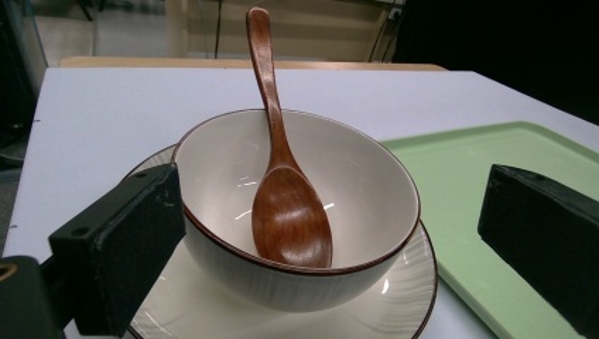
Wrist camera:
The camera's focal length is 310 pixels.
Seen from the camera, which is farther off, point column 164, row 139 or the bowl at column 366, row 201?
That's point column 164, row 139.
